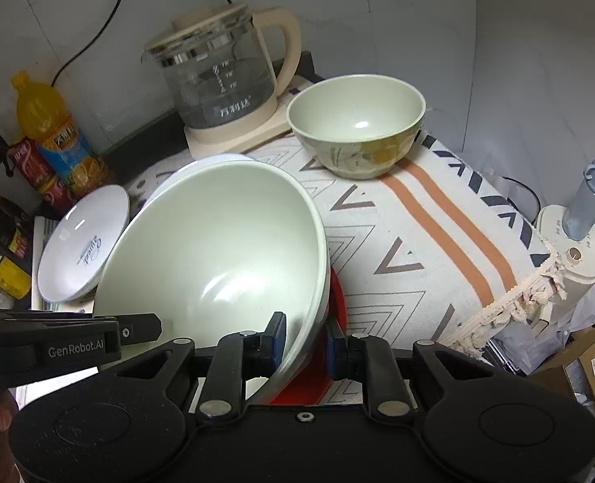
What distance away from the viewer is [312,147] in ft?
0.961

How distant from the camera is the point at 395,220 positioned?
291 millimetres

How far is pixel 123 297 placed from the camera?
0.521 feet

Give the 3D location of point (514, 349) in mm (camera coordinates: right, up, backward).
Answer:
(520, -258, -556)

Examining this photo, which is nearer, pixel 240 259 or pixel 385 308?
pixel 240 259

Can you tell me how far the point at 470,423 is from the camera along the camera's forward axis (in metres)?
0.045

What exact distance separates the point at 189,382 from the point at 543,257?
0.324 meters

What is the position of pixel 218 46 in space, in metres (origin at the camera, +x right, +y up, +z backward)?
(-0.096, 0.236, -0.303)

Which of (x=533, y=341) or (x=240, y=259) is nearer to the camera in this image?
(x=240, y=259)

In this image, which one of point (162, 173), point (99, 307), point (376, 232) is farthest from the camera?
point (162, 173)

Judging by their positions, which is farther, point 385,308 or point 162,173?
point 162,173

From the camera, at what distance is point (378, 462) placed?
41 mm

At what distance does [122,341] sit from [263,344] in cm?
8.4

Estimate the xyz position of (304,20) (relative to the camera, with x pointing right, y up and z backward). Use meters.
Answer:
(0.010, 0.427, -0.470)

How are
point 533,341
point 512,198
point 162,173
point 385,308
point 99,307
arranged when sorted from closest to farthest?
point 99,307
point 385,308
point 162,173
point 533,341
point 512,198

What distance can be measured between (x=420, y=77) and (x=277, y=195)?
2.460 feet

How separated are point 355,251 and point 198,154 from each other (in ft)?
0.887

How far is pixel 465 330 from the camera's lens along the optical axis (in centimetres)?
22.3

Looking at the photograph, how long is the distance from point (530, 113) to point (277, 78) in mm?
727

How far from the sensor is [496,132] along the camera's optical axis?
78.6 cm

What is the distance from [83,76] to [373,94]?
1.546 ft

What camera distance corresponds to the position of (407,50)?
0.603 m

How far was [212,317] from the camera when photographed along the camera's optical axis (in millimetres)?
185
